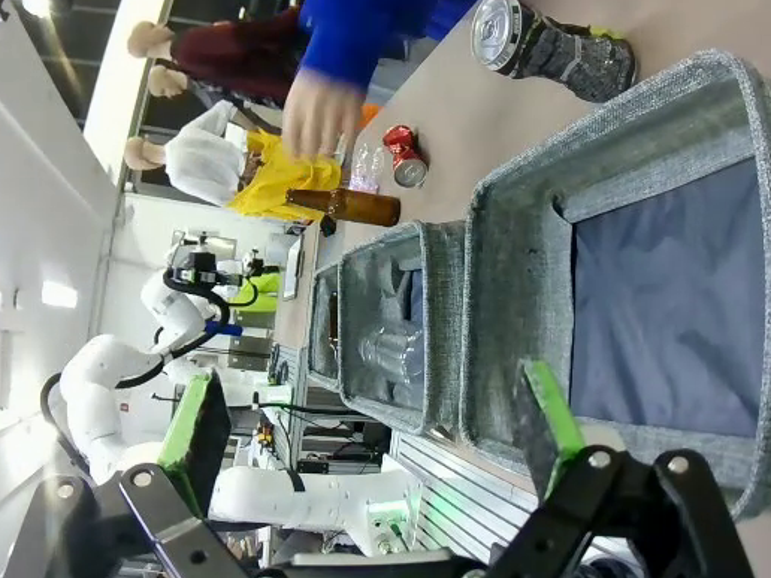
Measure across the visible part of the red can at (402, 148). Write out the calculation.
Physical size ≈ 10.5 cm
Edge pixels: (396, 125), (414, 185)
Size in the image = √((414 - 396)² + (185 - 125)²) = 63 px
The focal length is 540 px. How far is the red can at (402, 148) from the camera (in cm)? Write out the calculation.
Depth = focal length · physical size / size in the image = 540 · 10.5 / 63 = 90.0 cm
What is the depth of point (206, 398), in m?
0.14
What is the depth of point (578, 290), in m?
0.42
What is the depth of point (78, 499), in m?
0.09
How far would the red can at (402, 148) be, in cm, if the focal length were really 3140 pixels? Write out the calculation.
Depth = focal length · physical size / size in the image = 3140 · 10.5 / 63 = 523.3 cm
